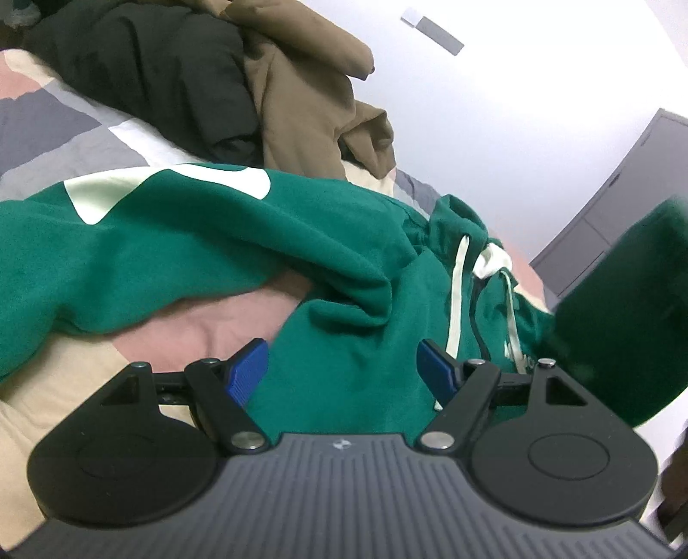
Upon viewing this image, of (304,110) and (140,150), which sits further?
(304,110)

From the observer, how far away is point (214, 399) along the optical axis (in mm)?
77

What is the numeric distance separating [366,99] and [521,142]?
35.70 inches

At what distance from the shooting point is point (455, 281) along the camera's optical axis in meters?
0.420

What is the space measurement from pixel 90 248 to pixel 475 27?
1.844m

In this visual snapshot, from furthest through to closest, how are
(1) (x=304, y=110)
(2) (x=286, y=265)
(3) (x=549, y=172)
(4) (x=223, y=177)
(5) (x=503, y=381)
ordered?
(3) (x=549, y=172) > (1) (x=304, y=110) > (2) (x=286, y=265) > (4) (x=223, y=177) > (5) (x=503, y=381)

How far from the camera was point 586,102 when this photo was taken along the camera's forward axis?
1.284 metres

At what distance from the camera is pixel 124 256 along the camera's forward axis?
7.51 inches

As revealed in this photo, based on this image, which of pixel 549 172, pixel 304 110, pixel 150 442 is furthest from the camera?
pixel 549 172

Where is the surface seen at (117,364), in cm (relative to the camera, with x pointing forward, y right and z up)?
(15.9, -14.1, -5.7)

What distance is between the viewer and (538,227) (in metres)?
1.790

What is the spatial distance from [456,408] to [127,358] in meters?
0.191

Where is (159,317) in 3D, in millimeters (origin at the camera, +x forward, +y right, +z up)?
(198, -128, -31)

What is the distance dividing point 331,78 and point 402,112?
1.248 m

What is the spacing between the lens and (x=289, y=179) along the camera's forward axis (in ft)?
0.981

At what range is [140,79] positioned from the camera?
0.291 meters

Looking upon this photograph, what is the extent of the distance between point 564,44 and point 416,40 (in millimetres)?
896

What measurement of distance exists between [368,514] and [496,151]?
190.5cm

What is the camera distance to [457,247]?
46.3 cm

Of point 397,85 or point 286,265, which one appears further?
point 397,85

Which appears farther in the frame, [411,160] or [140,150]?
[411,160]

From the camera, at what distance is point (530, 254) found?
1.902m

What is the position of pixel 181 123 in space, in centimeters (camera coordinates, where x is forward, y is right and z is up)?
(32.0, -19.3, 18.0)
